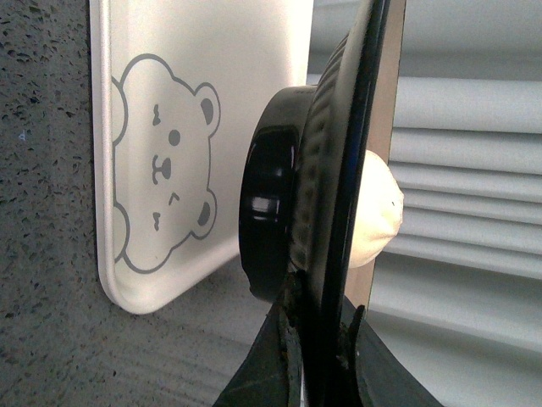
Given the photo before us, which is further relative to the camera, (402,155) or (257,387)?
(402,155)

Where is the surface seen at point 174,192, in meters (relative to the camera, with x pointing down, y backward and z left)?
(-0.009, -0.190, 0.055)

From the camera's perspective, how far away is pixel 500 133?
33.2 cm

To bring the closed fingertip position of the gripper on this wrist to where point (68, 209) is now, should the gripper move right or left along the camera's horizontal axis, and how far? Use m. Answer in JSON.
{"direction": "left", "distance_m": 0.089}

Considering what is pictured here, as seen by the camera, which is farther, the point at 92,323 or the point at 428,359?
the point at 428,359

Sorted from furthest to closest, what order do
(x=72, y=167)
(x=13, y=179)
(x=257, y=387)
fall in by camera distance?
(x=72, y=167)
(x=13, y=179)
(x=257, y=387)

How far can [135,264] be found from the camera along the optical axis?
6.63 inches

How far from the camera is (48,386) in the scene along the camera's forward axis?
5.36 inches

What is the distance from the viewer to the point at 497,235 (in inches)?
13.83

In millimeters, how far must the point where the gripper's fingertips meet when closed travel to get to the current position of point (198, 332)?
182

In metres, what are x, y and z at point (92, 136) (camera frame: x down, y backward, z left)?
(-0.029, -0.139, 0.074)

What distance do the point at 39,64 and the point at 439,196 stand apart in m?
0.37

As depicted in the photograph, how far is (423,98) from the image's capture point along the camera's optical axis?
13.85 inches

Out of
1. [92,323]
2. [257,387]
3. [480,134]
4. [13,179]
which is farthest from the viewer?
[480,134]

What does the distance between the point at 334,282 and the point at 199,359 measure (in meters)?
0.23

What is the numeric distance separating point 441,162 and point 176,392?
1.076ft

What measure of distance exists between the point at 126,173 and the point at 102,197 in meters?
0.02

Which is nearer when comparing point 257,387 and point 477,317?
point 257,387

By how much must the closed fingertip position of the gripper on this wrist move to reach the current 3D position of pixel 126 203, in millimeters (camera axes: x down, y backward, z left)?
(-25, -57, 76)

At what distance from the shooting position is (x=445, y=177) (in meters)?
0.36

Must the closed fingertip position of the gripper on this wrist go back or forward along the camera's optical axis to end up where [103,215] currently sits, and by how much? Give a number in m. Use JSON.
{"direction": "forward", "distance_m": 0.039}

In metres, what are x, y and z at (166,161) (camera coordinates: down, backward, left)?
(-0.025, -0.180, 0.056)

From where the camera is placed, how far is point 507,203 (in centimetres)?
34.0

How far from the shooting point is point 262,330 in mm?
74

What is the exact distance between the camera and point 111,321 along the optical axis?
165 mm

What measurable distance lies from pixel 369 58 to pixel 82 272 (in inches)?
5.52

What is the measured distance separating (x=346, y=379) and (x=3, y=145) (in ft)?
0.40
